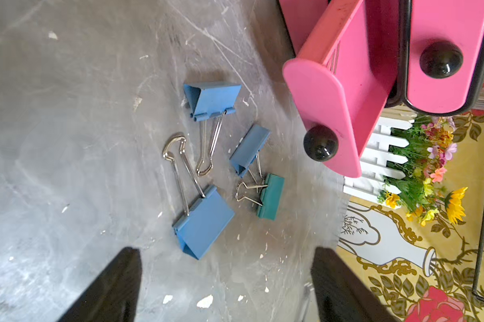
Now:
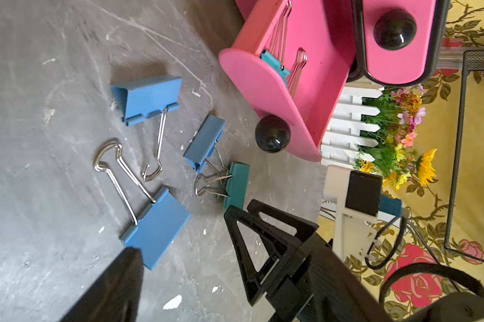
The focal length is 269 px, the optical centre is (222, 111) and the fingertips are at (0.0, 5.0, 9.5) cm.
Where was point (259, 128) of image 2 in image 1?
[308, 137]
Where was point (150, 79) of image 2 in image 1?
[214, 83]
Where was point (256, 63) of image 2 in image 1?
[322, 72]
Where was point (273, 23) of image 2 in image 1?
[338, 39]
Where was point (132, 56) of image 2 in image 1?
[202, 61]
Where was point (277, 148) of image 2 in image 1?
[326, 157]
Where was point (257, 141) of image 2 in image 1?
[306, 149]
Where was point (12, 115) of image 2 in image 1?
[113, 98]
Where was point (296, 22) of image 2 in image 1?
[346, 45]
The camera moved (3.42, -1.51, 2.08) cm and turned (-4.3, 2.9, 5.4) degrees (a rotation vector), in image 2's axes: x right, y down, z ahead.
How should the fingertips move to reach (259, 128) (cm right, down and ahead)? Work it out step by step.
In image 1: (308, 137)
Lens distortion: small
Without the rotation = (308, 137) rotated by (4.3, -2.9, -5.4) degrees = (294, 109)
Shift in x = 294 - 259 = 35 px
Pixels from centre = 294 - 222 = 72 px
Depth = (focal length · move right - pixels from centre · move ahead) / shift = (269 · 3.42 - 72 · 2.08) / 35 = (919.98 - 149.76) / 35 = 770.22 / 35 = 22.0 cm
Right of the camera = (x - centre x) · depth / focal length = (259 - 222) · 22.0 / 269 = 3.0 cm
Down from the camera = (y - centre y) · depth / focal length = (128 - 111) · 22.0 / 269 = 1.4 cm
Offset = (right, down, depth) - fingertips = (3.0, 1.4, 22.0) - (0.0, 5.0, 9.5) = (3.0, -3.6, 12.5) cm
Between the fingers? no
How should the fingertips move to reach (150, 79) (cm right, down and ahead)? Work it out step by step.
In image 1: (214, 83)
Lens distortion: small
Without the rotation = (214, 83) rotated by (4.3, -2.9, -5.4) degrees = (197, 64)
Shift in x = 197 - 150 = 47 px
Pixels from centre = 197 - 222 = -25 px
Depth = (focal length · move right - pixels from centre · move ahead) / shift = (269 · 3.42 - (-25) · 2.08) / 47 = (919.98 - (-52)) / 47 = 971.98 / 47 = 20.7 cm
Right of the camera ≈ -5.5 cm
Down from the camera ≈ -2.3 cm
Offset = (right, down, depth) - fingertips = (-5.5, -2.3, 20.7) - (0.0, 5.0, 9.5) = (-5.5, -7.3, 11.2) cm
Between the fingers? no
